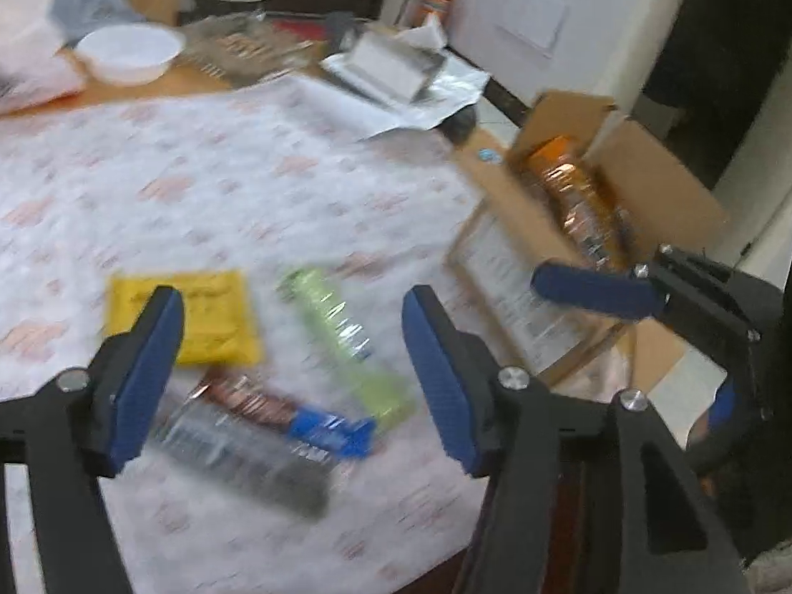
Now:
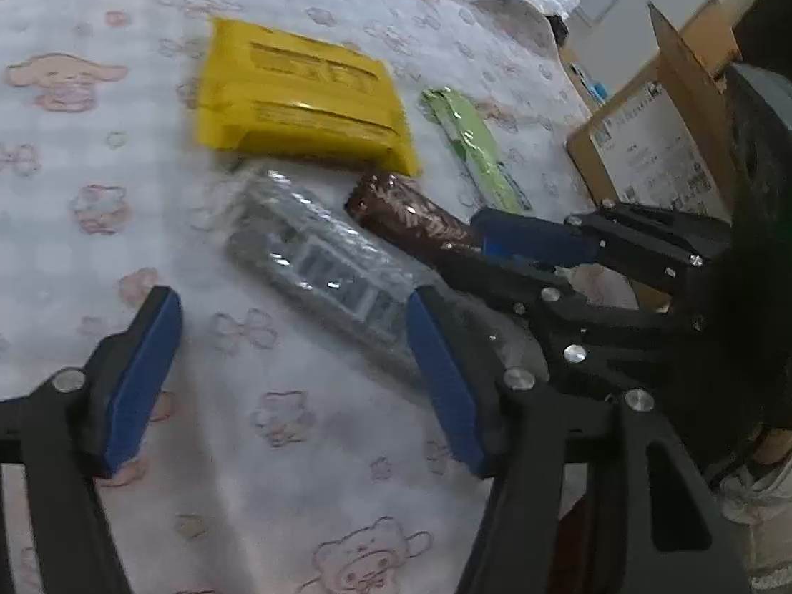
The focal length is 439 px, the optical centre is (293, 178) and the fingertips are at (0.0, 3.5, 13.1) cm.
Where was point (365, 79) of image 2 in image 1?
[217, 299]
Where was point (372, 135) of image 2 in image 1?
[218, 344]
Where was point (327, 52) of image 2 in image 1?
[191, 282]
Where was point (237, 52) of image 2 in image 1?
[126, 306]
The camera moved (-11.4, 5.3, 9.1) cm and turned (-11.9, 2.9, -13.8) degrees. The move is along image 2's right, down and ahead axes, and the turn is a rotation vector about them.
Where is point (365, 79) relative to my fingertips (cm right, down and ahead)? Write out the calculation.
Match in image 1: (217, 299)
Lens distortion: small
Corrected for the turn = (217, 299) rotated by (11.9, -2.9, 13.8) degrees = (181, 183)
Disparity in x = 181 - 365 = -184 px
Pixels from centre = 181 - 293 = -112 px
Depth = (focal length * move right - pixels from centre * move ahead) / disparity = (439 * (-11.4) - (-112) * 9.1) / (-184) = (-5004.6 - (-1019.2)) / (-184) = -3985.4 / (-184) = 21.7 cm
Right of the camera = (x - centre x) * depth / focal length = (365 - 293) * 21.7 / 439 = 3.6 cm
Down from the camera = (y - centre y) * depth / focal length = (79 - 178) * 21.7 / 439 = -4.9 cm
Offset = (right, down, depth) - fingertips = (3.6, -4.9, 21.7) - (0.0, 3.5, 13.1) = (3.6, -8.4, 8.6) cm
Between the fingers? no
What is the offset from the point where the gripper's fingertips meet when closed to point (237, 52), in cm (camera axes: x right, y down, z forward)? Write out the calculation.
Match in image 1: (126, 306)
Lens distortion: too large to triangulate
Depth by eye ≈ 18.2 cm
Right of the camera ≈ -2.4 cm
Down from the camera ≈ -5.4 cm
Offset = (right, down, depth) - fingertips = (-2.4, -5.4, 18.2) - (0.0, 3.5, 13.1) = (-2.4, -8.9, 5.1) cm
Between the fingers? no
